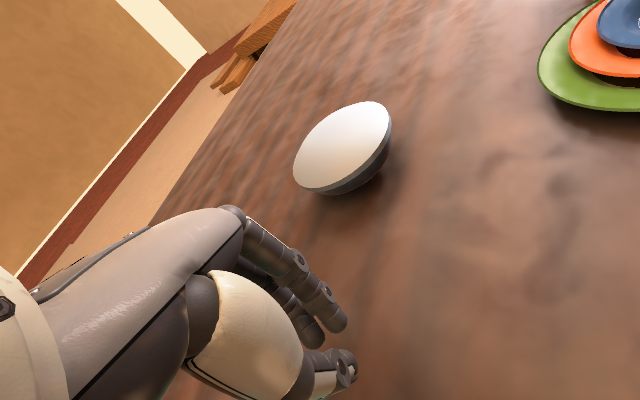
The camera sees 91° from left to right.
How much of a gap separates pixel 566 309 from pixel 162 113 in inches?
302.18

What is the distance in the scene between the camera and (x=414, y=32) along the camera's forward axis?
0.367 metres

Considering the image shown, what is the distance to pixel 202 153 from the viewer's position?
0.590 metres

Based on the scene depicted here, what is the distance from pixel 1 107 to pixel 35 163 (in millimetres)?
1138

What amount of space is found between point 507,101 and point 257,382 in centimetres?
23.6

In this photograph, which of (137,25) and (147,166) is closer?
(147,166)

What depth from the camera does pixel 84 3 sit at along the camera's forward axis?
23.767 ft

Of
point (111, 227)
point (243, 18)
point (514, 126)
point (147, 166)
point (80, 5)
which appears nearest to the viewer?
point (514, 126)

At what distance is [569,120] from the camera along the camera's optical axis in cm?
18.6

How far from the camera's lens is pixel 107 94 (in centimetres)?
738.8

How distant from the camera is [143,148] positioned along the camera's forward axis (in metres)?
5.569

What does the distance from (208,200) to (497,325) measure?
1.255ft

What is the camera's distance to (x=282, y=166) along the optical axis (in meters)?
0.368

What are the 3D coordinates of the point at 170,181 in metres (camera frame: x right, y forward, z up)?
(-1.556, 3.286, 0.192)

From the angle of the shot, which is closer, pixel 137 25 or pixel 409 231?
pixel 409 231

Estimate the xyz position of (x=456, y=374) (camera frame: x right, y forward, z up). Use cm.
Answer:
(6.3, 14.5, -8.0)

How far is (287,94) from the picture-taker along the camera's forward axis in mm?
502

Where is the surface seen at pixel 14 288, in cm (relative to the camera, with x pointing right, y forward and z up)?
(-4.2, 4.4, -1.2)

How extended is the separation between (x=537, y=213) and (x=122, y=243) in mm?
185

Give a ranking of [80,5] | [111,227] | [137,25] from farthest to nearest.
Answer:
[137,25]
[80,5]
[111,227]

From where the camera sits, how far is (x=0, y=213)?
5.822 m

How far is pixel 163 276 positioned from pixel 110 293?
11 mm

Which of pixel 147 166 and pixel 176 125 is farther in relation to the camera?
pixel 176 125
